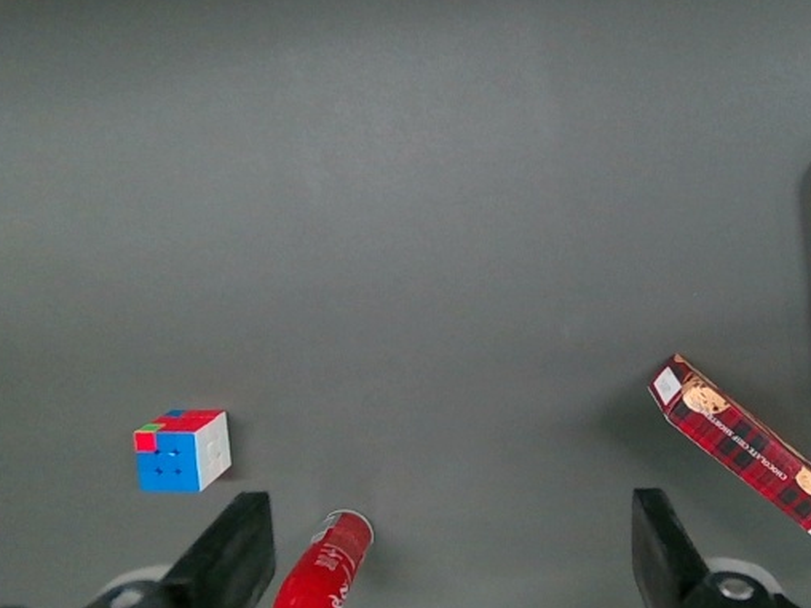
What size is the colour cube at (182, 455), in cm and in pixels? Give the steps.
True span ~ 7.2 cm
Edges: (182, 410), (182, 490)
Span in the image = 490 - 410 = 80 px
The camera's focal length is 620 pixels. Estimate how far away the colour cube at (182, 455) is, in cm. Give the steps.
Depth = focal length * true span / span in the image = 620 * 7.2 / 80 = 55.8 cm
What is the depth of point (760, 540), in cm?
56.5
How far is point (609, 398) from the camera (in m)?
0.556
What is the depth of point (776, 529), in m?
0.562
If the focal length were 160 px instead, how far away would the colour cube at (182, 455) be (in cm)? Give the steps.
Depth = focal length * true span / span in the image = 160 * 7.2 / 80 = 14.4 cm
